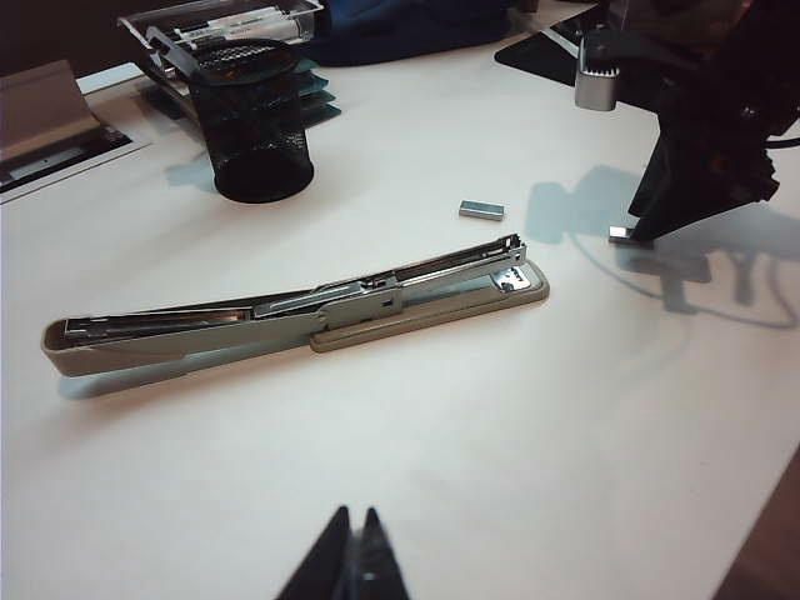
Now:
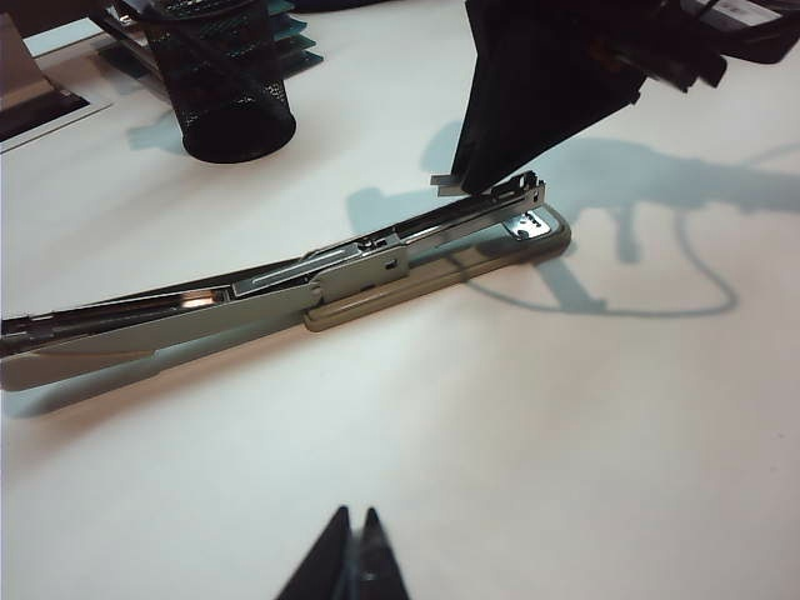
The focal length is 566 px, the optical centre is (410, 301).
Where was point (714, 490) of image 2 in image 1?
[645, 506]
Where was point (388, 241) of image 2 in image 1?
[387, 283]
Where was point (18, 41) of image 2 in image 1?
[71, 81]
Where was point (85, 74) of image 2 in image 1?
[129, 113]
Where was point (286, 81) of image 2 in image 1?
[307, 131]
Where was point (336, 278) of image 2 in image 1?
[340, 309]
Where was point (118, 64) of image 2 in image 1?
[157, 105]
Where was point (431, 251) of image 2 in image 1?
[424, 294]
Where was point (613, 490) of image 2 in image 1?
[561, 501]
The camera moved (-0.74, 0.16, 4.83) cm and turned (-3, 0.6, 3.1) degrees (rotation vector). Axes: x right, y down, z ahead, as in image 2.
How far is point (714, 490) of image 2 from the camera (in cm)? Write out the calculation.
In image 1: (645, 506)
Lens distortion: small
Corrected for the turn = (645, 506) rotated by (3, -0.6, -3.1) degrees = (644, 460)
Disparity in x = 644 - 714 = -70 px
Pixels from centre = 644 - 410 = 234 px
Depth = (focal length · move right - pixels from centre · move ahead) / disparity = (566 · (-0.74) - 234 · 4.83) / (-70) = (-418.84 - 1130.22) / (-70) = -1549.06 / (-70) = 22.1 cm
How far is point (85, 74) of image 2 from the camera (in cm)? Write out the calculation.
In image 1: (129, 113)
Lens distortion: small
Corrected for the turn = (129, 113) rotated by (3, -0.6, -3.1) degrees = (105, 95)
Disparity in y = 95 - 74 = 21 px
Pixels from centre = 95 - 301 = -206 px
Depth = (focal length · move down - pixels from centre · move ahead) / disparity = (566 · 0.16 - (-206) · 4.83) / 21 = (90.56 - (-994.98)) / 21 = 1085.54 / 21 = 51.7 cm
